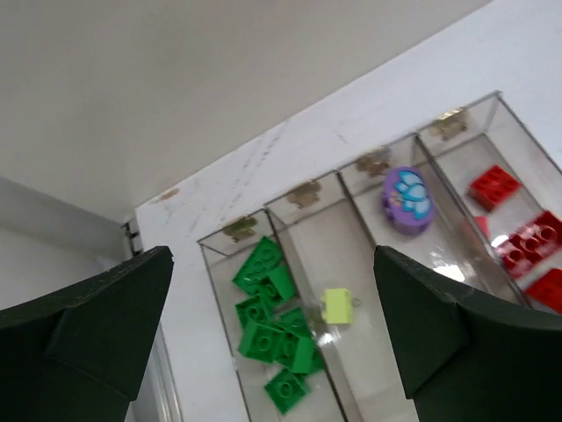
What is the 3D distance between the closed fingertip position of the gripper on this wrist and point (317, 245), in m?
0.23

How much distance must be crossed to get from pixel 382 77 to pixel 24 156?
0.40 m

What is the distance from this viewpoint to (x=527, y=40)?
37.5 cm

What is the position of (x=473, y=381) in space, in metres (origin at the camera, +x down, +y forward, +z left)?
(0.035, 0.072, -0.041)

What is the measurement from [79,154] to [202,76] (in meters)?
0.16

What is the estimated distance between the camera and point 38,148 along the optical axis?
1.106 ft

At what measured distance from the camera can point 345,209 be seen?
37.9cm

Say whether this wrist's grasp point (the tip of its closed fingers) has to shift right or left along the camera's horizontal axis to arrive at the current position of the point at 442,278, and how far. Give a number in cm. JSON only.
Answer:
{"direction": "right", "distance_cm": 5.3}

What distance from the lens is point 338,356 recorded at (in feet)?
1.09

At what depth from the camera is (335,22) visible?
34.5cm

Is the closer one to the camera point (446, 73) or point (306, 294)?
point (306, 294)

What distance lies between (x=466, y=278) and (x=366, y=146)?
176mm

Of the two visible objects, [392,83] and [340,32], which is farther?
[392,83]

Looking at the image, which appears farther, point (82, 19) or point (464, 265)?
point (464, 265)

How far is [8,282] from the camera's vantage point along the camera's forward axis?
375 millimetres

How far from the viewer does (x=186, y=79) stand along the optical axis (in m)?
0.34

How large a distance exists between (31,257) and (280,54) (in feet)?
1.27

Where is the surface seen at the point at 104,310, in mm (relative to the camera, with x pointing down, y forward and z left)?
(27, 97, 51)

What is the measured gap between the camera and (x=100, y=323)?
0.10 m

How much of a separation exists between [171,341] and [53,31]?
319 mm

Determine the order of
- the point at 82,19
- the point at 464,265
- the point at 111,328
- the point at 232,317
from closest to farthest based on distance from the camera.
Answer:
the point at 111,328, the point at 82,19, the point at 464,265, the point at 232,317

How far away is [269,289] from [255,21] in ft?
0.83

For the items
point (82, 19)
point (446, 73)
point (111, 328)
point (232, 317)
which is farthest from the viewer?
point (446, 73)

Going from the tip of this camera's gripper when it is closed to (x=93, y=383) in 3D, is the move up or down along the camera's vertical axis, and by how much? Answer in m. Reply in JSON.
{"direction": "down", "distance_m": 0.029}

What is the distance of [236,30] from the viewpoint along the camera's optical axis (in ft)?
1.02

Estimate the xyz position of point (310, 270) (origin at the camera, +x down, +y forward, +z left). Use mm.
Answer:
(58, 369, -29)

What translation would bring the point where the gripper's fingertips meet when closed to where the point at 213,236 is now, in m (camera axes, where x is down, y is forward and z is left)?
(0.004, 0.198, 0.065)
